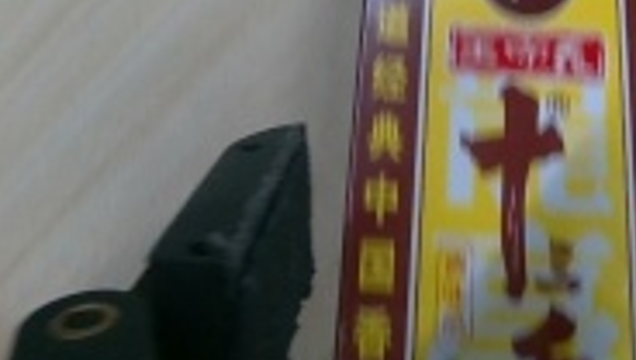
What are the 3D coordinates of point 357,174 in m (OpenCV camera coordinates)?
(0.007, -0.001, 0.126)

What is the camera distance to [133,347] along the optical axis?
0.219 ft

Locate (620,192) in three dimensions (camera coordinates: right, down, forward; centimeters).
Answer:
(5.1, 0.2, 12.1)

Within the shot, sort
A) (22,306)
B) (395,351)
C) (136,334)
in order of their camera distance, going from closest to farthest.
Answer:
(136,334), (395,351), (22,306)

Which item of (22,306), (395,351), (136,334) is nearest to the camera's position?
(136,334)

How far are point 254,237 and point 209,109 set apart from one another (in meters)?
0.084

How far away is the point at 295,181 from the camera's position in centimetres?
9.2

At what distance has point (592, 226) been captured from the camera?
0.120m

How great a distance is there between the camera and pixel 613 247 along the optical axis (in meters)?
0.119

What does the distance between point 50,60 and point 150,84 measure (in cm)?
2.1

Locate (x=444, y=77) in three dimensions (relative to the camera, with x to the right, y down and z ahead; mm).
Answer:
(22, -18, 128)

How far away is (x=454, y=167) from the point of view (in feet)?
0.407

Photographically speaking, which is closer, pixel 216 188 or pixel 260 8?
pixel 216 188

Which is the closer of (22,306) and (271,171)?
(271,171)

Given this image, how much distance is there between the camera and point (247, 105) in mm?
157

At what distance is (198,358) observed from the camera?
0.247 ft

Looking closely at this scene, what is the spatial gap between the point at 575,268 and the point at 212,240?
0.223 feet

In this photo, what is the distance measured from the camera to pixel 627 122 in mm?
123

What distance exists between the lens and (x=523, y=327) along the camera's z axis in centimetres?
11.7

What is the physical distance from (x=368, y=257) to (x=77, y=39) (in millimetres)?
82

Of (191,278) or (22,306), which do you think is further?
(22,306)

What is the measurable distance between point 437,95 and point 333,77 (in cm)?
3.5
